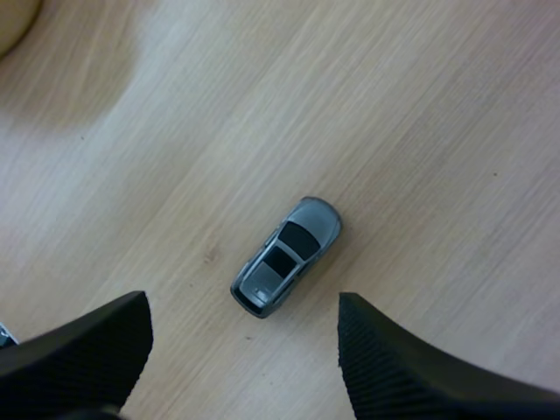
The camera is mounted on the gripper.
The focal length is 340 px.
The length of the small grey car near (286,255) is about 6.5 centimetres.
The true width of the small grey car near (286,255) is 2.3 centimetres.
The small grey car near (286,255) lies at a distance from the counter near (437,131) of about 10.1 centimetres.
